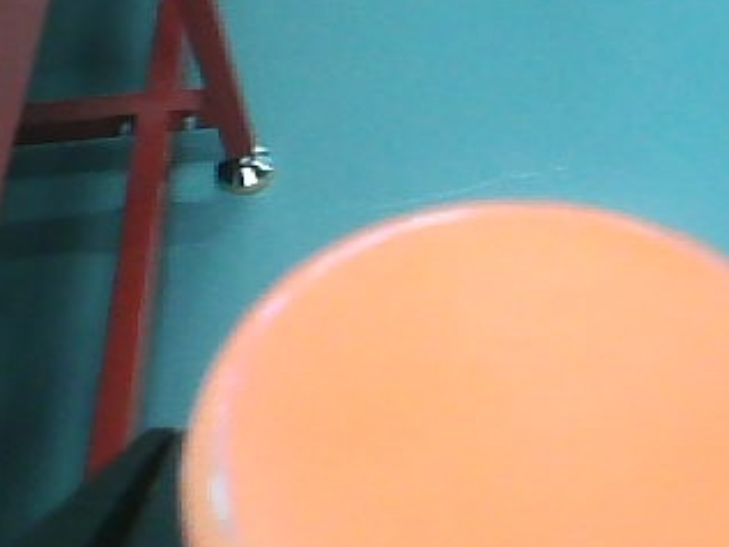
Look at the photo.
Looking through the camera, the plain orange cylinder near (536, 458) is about 0.086 meters away.
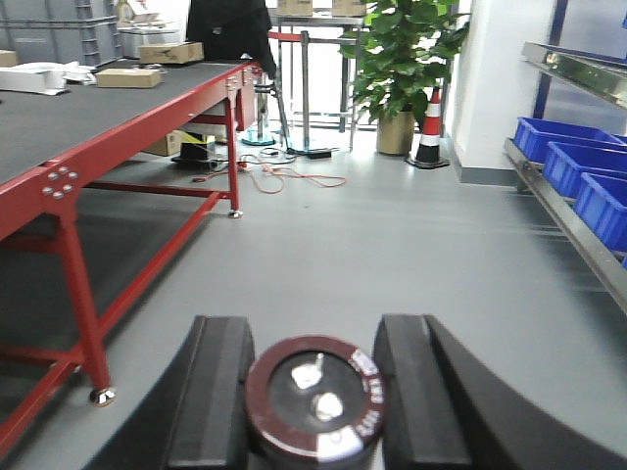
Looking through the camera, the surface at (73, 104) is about 1.745 meters away.
